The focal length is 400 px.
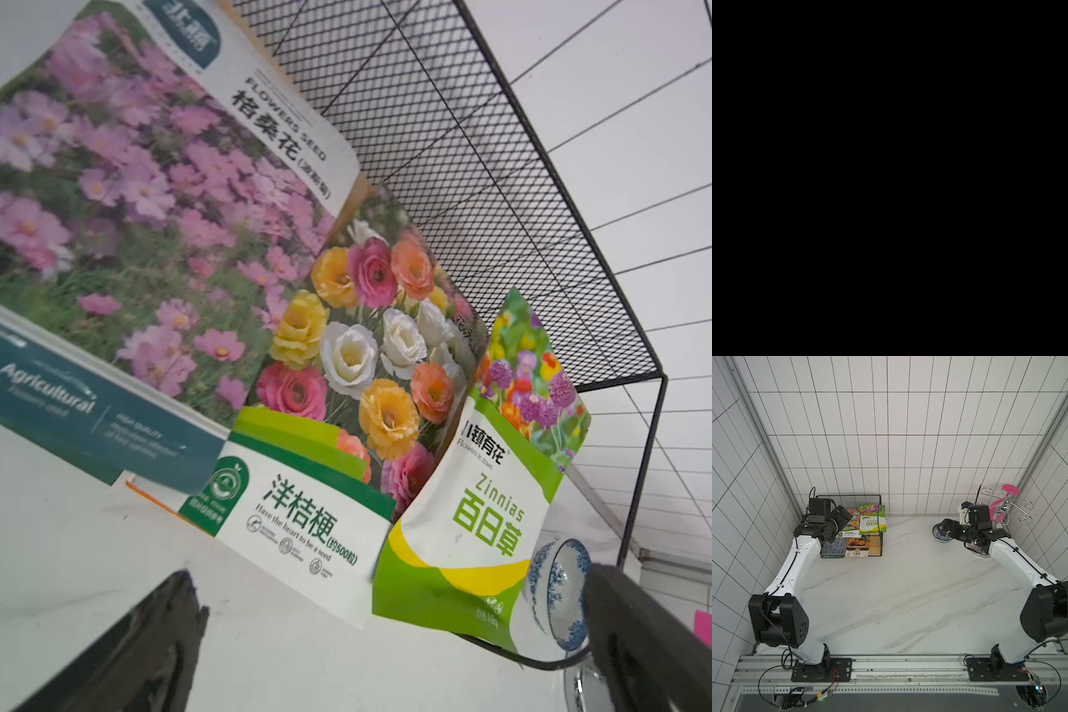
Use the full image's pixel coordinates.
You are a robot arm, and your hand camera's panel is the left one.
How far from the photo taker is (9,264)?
120mm

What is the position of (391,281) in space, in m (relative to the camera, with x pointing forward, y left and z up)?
(0.211, -0.019, 0.037)

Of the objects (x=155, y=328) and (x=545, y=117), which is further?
(x=545, y=117)

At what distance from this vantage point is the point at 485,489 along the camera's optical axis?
0.219 meters

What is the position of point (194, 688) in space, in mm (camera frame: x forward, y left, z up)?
(287, 114, -220)

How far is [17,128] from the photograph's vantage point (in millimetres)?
127

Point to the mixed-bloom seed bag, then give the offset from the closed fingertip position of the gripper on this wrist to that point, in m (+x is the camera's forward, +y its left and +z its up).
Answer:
(349, 345), offset (0.098, 0.007, 0.055)

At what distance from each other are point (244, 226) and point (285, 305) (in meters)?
0.034

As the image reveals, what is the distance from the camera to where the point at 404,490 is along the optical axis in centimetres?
20.4

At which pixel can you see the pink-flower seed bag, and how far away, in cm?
[89,203], 13.4 cm

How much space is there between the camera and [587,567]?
1.738 feet

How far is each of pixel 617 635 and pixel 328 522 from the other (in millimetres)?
118

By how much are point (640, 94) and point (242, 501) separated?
335mm

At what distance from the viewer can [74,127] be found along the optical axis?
135mm

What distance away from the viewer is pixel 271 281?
16.8cm

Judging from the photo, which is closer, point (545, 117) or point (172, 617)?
point (172, 617)

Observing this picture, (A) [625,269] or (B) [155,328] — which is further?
(A) [625,269]

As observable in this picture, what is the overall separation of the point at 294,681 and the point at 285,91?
1.280ft

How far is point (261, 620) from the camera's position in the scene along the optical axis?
319 millimetres
